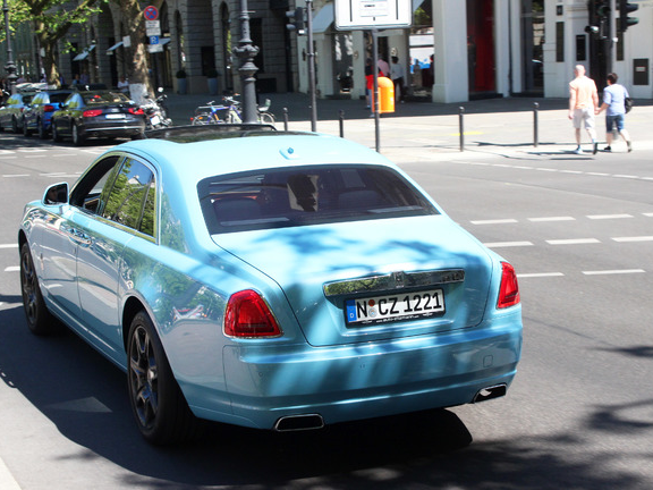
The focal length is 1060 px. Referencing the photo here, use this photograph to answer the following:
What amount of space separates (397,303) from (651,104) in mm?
29603

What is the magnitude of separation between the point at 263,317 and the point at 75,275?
7.48 feet

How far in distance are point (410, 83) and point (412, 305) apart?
3740cm

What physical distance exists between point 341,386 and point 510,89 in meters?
36.4

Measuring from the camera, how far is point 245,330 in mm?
4543

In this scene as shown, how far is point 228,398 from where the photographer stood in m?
4.64

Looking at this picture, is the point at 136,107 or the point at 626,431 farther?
the point at 136,107

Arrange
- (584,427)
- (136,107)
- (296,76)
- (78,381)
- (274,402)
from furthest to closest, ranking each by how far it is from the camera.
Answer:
(296,76), (136,107), (78,381), (584,427), (274,402)

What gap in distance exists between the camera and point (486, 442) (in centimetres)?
518

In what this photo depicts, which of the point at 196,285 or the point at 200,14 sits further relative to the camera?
the point at 200,14

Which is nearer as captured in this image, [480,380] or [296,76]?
[480,380]

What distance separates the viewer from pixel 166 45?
217ft

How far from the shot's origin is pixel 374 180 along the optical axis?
575 centimetres

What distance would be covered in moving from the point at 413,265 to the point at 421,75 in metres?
36.9

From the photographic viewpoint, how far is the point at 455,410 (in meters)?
5.74

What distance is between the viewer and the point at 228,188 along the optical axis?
5.43 meters

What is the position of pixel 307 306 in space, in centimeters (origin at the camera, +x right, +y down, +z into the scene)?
(-8, 27, 457)

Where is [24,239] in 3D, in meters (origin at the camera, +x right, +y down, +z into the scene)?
(-2.29, -0.04, 8.05)

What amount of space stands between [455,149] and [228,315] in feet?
62.2

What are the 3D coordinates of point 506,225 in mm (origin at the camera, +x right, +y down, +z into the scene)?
(2138, -236, 12572)

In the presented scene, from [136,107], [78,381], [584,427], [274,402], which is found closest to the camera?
[274,402]

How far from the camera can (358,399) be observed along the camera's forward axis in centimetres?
462

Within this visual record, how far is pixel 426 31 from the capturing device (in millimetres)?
40118
